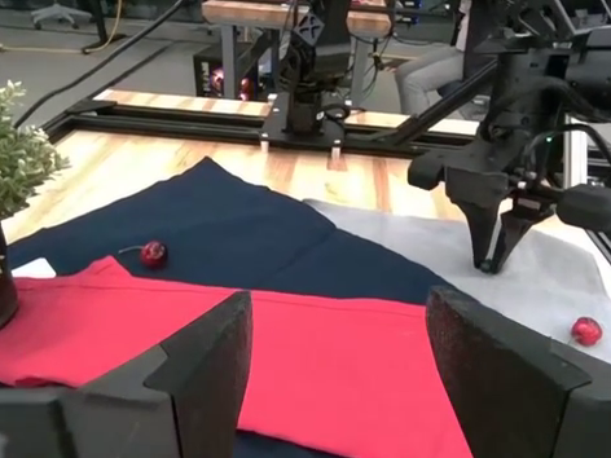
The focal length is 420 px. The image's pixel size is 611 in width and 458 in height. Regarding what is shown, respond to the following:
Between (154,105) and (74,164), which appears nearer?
(74,164)

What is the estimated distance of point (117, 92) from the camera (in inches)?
31.33

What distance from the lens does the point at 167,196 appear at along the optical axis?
1.719 ft

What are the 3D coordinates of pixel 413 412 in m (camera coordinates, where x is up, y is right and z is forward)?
(-0.131, 0.077, 0.297)

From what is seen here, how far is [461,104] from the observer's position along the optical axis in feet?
2.001

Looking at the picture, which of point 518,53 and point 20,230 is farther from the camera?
point 20,230

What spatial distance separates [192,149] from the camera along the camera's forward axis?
2.101 feet

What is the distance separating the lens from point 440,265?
0.448 metres

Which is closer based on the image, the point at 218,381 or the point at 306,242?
the point at 218,381

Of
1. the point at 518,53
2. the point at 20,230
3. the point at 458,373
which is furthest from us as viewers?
the point at 20,230

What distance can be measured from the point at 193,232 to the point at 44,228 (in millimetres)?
167

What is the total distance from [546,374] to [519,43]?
369 mm

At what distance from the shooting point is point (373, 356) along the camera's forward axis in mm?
332

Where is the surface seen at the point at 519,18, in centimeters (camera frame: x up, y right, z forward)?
(17.0, 17.3, 34.0)

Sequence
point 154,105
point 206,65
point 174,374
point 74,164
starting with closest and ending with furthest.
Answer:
point 174,374, point 74,164, point 154,105, point 206,65

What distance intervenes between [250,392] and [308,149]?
42.8cm

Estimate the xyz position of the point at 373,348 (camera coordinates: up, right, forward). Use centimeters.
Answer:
(-9.7, 5.5, 33.9)

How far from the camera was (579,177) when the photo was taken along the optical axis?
22.49 inches

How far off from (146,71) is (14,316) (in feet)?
11.179

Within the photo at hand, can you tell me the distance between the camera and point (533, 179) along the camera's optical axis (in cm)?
38.7

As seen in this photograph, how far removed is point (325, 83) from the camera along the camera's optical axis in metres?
0.600

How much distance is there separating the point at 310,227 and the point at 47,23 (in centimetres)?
492.3

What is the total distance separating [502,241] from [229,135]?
436 millimetres
